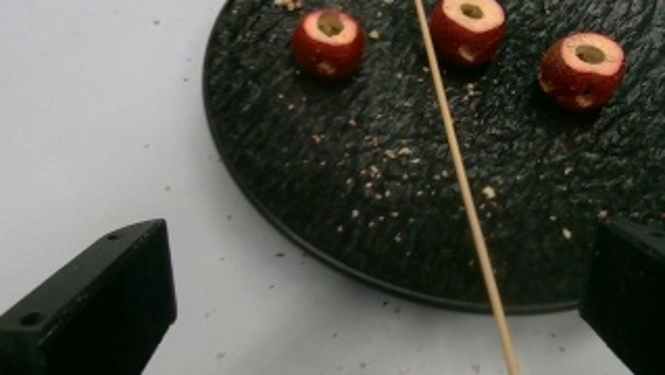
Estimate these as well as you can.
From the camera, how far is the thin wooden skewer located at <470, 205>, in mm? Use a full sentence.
The depth of the thin wooden skewer located at <470, 205> is 160 mm.
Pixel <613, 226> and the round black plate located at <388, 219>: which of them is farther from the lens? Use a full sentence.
Of pixel <613, 226> and the round black plate located at <388, 219>, the one with the larger depth is the round black plate located at <388, 219>.
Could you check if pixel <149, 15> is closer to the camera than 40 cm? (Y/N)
Y.
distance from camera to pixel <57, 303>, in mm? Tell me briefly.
The range from the camera to pixel <57, 303> is 62 mm.
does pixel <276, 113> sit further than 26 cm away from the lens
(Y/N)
N.
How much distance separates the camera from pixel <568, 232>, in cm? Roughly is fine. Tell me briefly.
Along the camera's viewing axis, pixel <568, 232> is 15 cm out.
